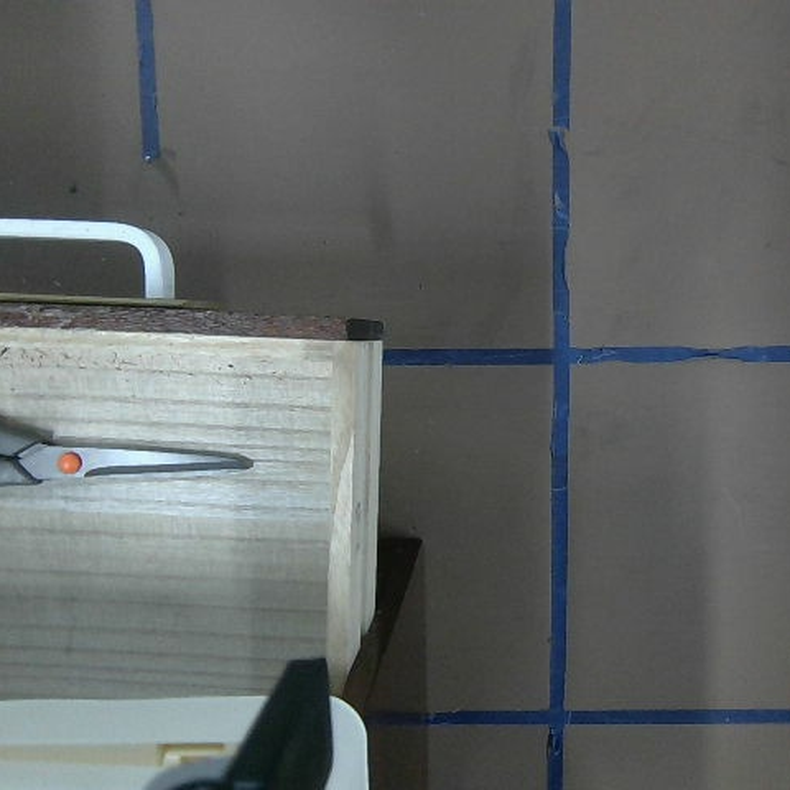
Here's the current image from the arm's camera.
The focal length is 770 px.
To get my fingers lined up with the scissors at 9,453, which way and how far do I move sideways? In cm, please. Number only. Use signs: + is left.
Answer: +23.9
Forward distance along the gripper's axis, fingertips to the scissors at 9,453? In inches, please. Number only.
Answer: 7.6
